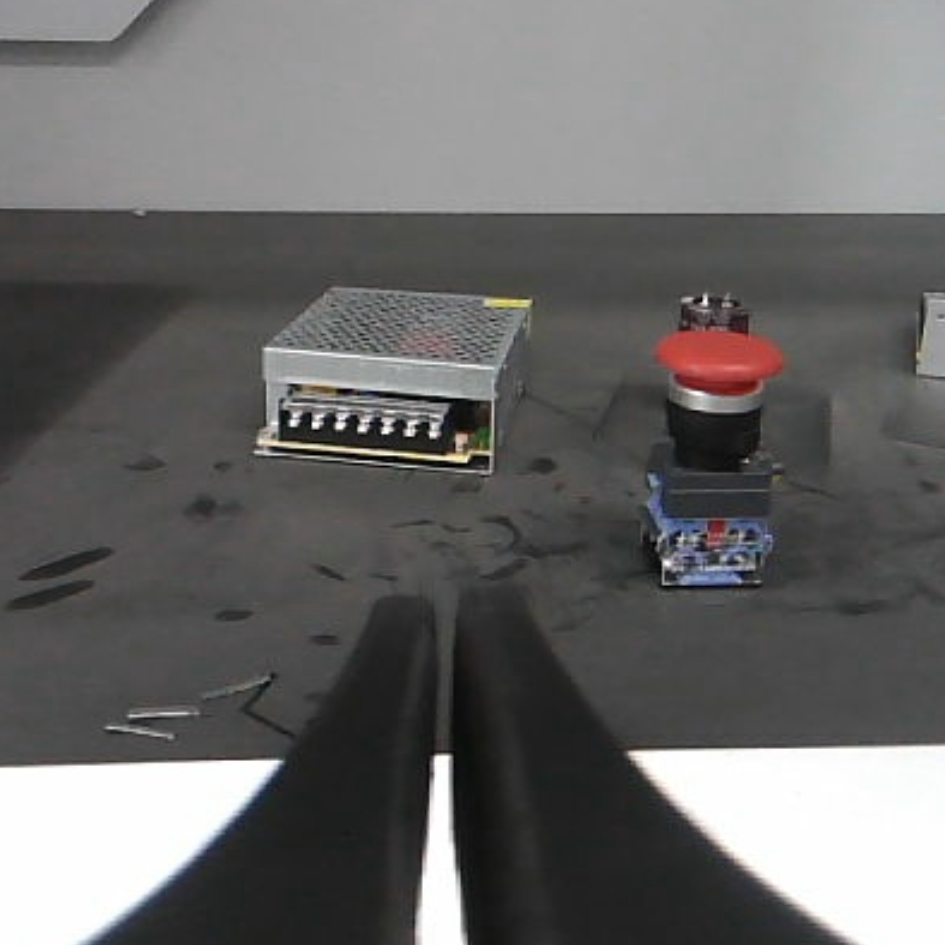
Along the tool axis, the red mushroom-capped switch at (711, 360) sits beyond the tool tip by 22.9 centimetres.
With the gripper as reference, the red mushroom-capped switch at (711, 360) sits to the right.
